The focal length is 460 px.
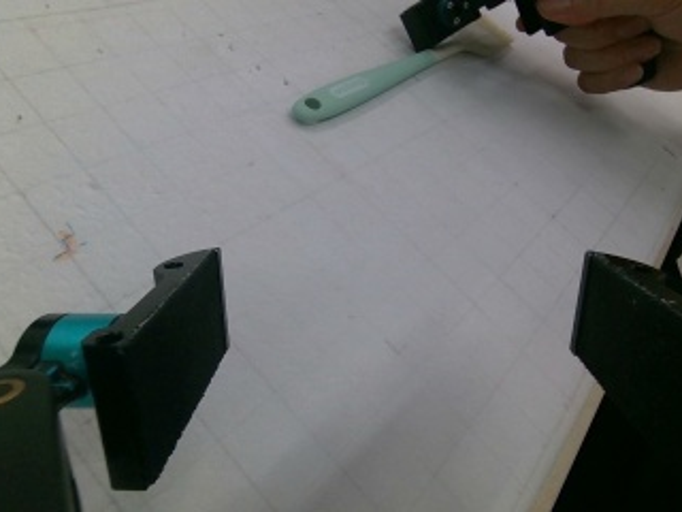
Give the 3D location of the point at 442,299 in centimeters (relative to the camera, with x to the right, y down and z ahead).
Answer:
(3.7, 1.6, 16.7)

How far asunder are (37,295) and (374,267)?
0.102 metres

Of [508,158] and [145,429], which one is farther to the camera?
[508,158]

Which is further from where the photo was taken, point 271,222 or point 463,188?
point 463,188

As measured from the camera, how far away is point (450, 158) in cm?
21.8

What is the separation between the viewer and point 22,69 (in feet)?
0.544

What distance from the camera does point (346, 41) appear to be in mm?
248

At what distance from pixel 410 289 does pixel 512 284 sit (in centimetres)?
4.8

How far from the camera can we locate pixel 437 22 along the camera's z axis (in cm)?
24.6

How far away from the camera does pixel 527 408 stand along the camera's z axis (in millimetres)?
152

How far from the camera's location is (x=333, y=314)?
5.87 inches

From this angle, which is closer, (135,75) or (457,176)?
(135,75)

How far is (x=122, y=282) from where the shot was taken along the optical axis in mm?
133

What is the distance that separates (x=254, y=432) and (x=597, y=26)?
0.270 metres

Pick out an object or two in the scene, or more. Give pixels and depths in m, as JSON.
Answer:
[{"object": "brush", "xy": [374, 82], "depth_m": 0.223}]

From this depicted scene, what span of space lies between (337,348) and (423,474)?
43mm

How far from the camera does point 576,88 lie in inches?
12.29

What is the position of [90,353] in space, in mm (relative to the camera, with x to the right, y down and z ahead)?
(-33, 13, 62)
